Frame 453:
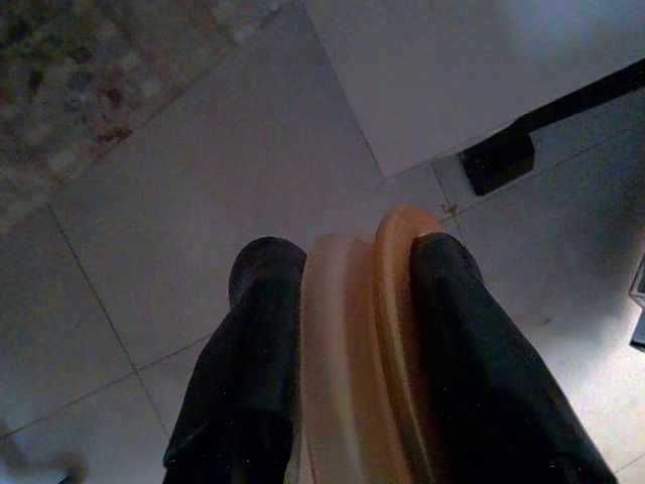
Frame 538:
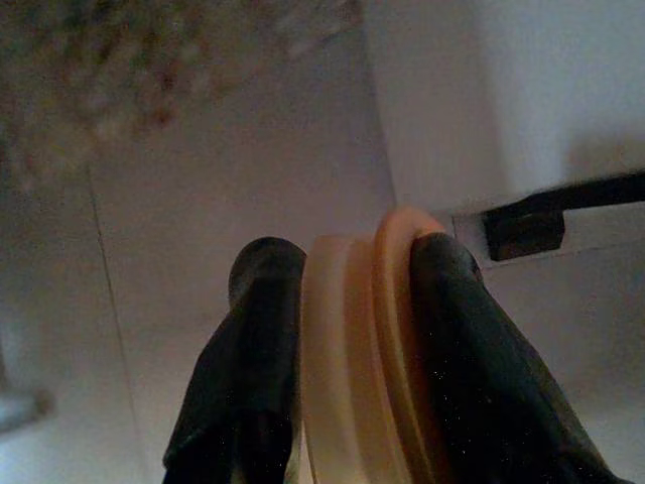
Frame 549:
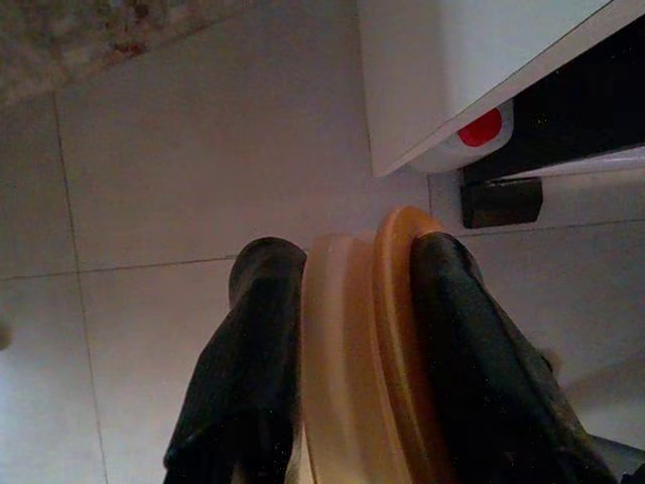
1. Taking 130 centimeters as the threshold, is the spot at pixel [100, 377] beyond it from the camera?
no
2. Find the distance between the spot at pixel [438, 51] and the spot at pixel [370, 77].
25.6 centimeters
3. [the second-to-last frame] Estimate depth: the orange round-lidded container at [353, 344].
7.1 centimeters
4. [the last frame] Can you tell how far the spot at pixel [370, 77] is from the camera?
54.3 centimeters
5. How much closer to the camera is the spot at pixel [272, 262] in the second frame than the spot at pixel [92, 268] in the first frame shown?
50.3 centimeters
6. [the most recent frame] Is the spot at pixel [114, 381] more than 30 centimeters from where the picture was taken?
yes
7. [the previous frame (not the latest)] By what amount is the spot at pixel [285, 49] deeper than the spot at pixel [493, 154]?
28.3 centimeters
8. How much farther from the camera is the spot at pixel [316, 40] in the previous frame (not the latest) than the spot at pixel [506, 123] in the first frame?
22.7 centimeters
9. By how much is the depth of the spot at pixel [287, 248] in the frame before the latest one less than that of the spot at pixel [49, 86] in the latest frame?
48.9 centimeters
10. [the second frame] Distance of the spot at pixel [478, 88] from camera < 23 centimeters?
no
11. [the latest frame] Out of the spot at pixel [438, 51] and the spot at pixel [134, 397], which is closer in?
the spot at pixel [438, 51]
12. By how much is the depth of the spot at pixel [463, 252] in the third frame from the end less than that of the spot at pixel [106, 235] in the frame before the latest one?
54.4 centimeters
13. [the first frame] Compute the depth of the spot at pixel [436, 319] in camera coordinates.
6.8 centimeters
